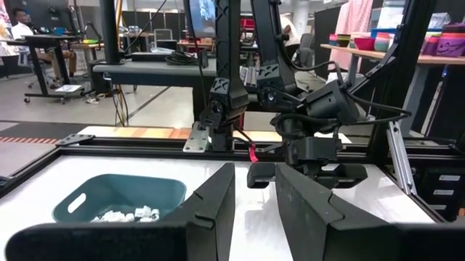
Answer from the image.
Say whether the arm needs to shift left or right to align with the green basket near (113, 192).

It's left for the green basket near (113, 192).

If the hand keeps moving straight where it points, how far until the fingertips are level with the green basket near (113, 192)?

Around 212 millimeters forward.

